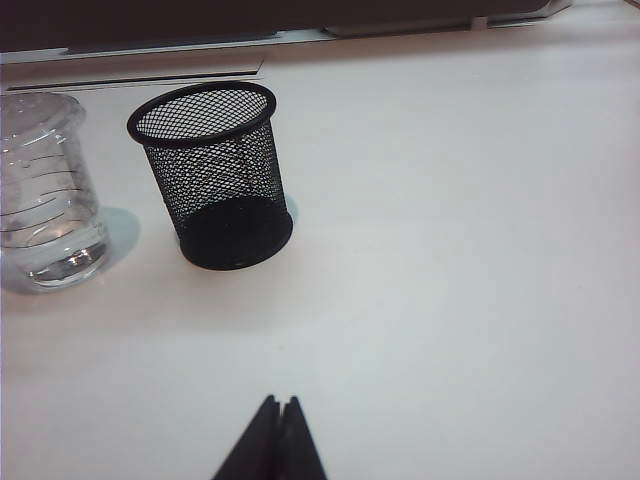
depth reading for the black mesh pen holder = 26 cm
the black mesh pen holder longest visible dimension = 13 cm
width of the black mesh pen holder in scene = 8 cm
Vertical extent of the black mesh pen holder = 10 cm
